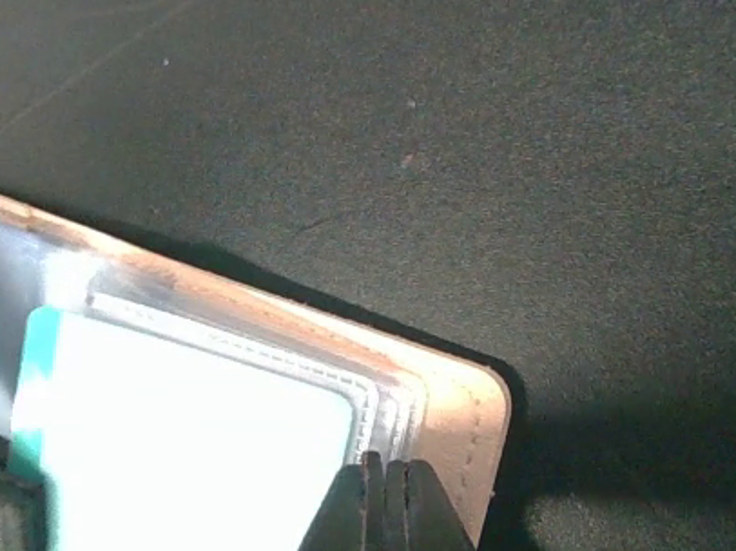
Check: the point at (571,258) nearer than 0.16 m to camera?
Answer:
yes
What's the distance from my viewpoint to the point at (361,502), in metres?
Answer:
0.081
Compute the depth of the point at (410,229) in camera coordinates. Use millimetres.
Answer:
100
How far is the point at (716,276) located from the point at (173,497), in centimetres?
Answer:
8.0
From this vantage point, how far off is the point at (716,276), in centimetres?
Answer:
8.0
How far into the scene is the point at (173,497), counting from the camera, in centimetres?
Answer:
10.5
